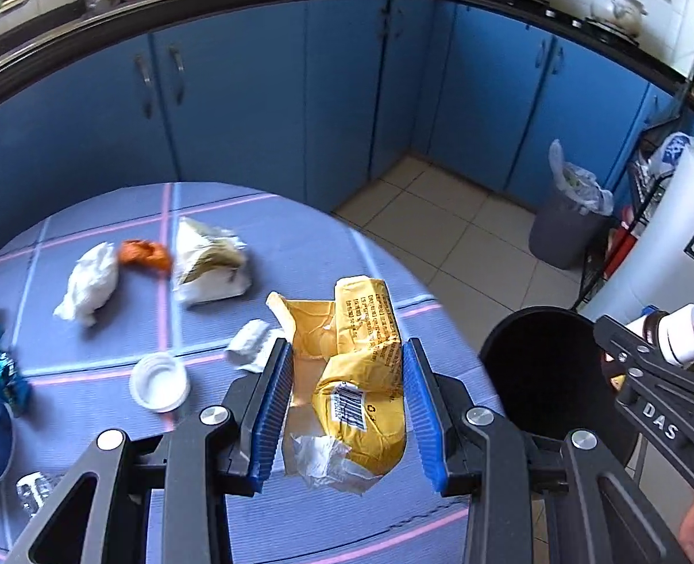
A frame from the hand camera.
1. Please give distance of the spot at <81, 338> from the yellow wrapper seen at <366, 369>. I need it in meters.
About 0.247 m.
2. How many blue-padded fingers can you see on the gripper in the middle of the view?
Two.
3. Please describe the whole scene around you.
I'm in a kitchen with blue cupboards and a tiled floor, over a round table with a blue cloth striped in pink and white. Crumpled wrappers and a small round white item lie on the table, and a yellow wrapper is in my gripper. A black bin stands beside the table, and a grey bin with a plastic bag is near the cupboards.
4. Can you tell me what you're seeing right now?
My gripper is holding a crumpled yellow wrapper with a barcode above a cloth-covered table with other litter on it.
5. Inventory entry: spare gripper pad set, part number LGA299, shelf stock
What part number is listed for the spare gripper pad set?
The part number listed is LGA299.
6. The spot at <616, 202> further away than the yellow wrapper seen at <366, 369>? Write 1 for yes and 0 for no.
1
